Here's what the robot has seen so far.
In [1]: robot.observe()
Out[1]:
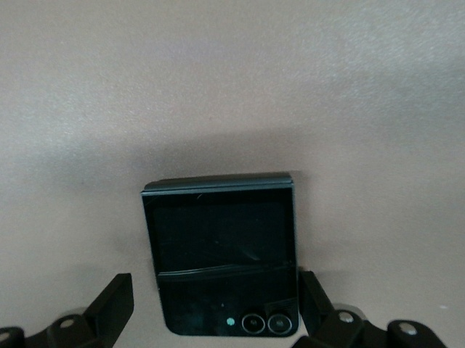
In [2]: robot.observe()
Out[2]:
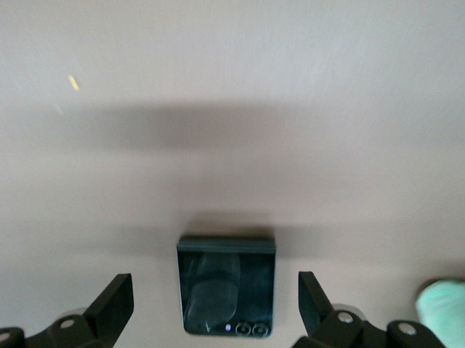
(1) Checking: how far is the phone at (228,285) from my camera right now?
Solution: 0.209 metres
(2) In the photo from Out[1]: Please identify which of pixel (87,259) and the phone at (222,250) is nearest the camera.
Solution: the phone at (222,250)
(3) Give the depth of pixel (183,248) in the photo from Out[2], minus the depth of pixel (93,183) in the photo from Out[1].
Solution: 0.053 metres
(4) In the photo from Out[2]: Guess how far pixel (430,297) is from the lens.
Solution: 0.199 metres
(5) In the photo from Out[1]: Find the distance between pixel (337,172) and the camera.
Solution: 0.135 metres
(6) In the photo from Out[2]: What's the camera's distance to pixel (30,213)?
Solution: 0.215 metres
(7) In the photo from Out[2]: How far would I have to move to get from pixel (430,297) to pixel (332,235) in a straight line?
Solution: 0.081 metres
